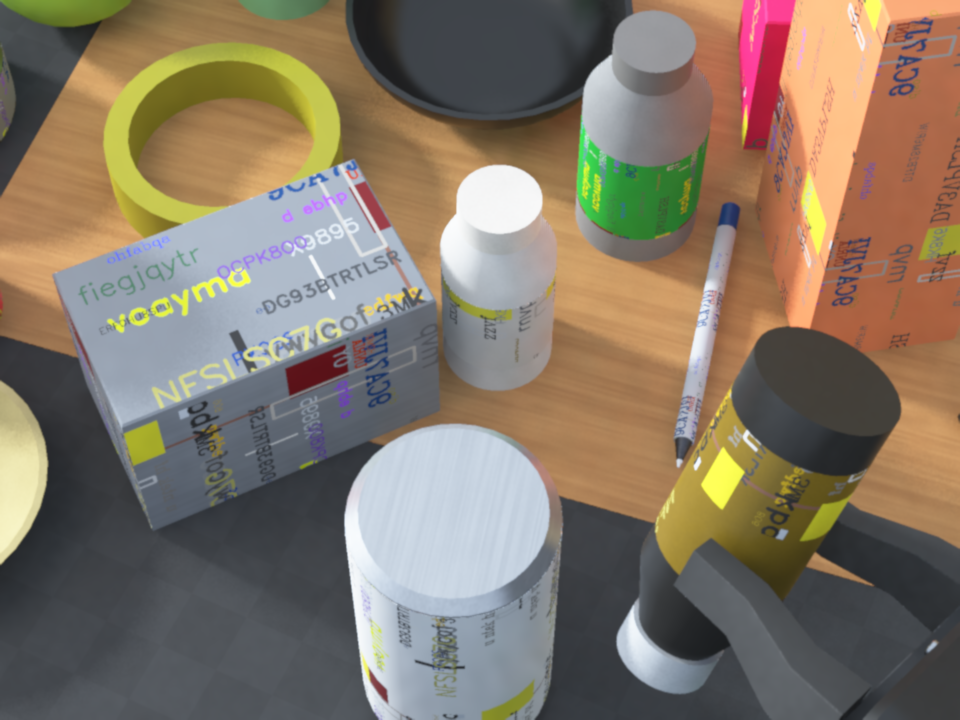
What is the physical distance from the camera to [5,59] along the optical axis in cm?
81.7

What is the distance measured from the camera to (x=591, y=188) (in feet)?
2.51

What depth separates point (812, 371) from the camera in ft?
1.73

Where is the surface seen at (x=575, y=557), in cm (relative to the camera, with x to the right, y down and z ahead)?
(3.5, 7.2, 72.0)

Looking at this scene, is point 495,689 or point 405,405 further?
point 405,405

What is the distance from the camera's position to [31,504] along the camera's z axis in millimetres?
706

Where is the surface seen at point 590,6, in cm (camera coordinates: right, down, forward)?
(4.8, -15.2, 84.5)

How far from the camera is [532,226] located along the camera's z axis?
687 mm

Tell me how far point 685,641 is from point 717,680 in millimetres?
133

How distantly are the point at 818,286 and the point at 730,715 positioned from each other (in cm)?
16.0

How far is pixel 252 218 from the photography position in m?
0.71

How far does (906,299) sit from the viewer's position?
73.8 centimetres

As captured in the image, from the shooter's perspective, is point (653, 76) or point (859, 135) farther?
point (653, 76)

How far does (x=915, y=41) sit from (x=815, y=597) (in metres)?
0.21

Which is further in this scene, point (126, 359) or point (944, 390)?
point (944, 390)

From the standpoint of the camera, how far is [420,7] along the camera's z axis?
854 millimetres

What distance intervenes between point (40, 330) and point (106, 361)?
0.11m
